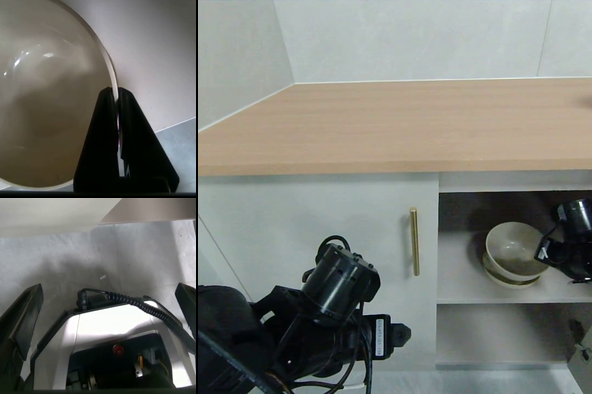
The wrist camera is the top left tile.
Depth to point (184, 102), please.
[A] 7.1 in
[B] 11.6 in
A
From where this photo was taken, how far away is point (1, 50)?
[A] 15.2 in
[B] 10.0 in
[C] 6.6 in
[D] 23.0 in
C
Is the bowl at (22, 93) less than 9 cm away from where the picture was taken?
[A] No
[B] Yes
A
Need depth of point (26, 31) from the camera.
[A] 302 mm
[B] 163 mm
B
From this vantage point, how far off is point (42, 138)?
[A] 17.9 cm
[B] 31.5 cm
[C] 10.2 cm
A
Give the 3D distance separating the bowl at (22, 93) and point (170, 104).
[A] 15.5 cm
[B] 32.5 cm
A
